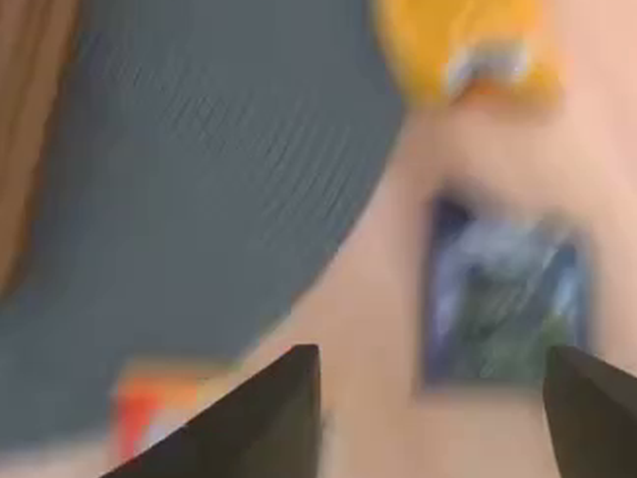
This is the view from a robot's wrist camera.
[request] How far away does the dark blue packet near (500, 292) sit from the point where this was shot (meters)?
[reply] 0.231 meters
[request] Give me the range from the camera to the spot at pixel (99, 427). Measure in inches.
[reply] 9.5 inches
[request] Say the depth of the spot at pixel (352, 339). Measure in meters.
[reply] 0.236 meters
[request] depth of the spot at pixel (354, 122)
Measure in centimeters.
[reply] 24.4 centimeters
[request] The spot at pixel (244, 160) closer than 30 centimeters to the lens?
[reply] yes
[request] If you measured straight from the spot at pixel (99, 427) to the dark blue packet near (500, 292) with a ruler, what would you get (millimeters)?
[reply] 156 millimeters
